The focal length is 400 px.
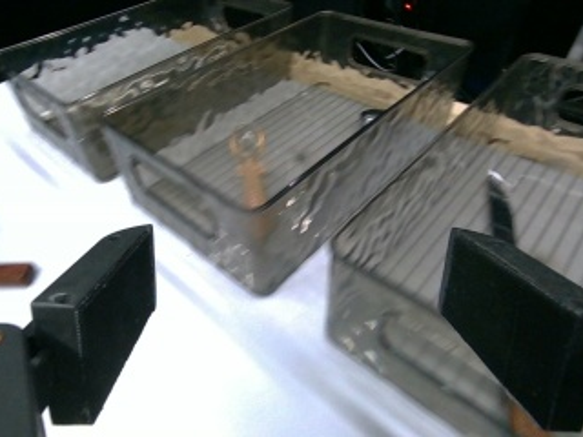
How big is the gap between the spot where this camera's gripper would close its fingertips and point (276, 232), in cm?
10.3

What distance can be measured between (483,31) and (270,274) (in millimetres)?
1485

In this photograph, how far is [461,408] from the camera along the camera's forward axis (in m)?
0.180

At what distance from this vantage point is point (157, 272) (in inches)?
10.23

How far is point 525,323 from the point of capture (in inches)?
3.00

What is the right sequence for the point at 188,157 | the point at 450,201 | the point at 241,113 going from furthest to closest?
the point at 241,113
the point at 188,157
the point at 450,201

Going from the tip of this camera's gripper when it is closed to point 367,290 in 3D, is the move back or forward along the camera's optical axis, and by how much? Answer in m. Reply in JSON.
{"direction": "forward", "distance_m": 0.062}

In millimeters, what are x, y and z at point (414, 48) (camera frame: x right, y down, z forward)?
(108, -152, 361)

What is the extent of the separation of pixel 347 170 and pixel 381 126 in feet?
0.125

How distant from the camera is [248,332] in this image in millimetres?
229

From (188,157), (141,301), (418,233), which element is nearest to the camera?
(141,301)

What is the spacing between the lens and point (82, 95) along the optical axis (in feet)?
1.388

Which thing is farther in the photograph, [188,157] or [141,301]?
[188,157]

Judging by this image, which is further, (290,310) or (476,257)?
(290,310)

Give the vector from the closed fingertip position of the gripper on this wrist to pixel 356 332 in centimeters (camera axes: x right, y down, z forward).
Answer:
(3.3, 4.8, 8.8)

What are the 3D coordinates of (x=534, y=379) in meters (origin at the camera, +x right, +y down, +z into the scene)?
(0.044, 0.029, 0.075)

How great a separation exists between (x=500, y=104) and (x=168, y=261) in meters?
0.284

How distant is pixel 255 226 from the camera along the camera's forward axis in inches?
7.85

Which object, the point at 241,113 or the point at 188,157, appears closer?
the point at 188,157

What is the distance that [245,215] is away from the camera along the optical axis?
19.4cm

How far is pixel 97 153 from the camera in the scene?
309 mm

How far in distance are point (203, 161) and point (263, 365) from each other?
0.195 meters

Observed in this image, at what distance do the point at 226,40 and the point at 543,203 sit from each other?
0.294m

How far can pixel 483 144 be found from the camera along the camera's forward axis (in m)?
0.348

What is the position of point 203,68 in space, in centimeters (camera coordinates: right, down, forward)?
(-7.1, -12.0, 31.0)

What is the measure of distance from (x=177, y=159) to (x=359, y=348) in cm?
21.8

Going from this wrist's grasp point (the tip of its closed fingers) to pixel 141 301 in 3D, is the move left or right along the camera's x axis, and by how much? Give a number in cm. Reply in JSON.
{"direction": "left", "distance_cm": 3.3}
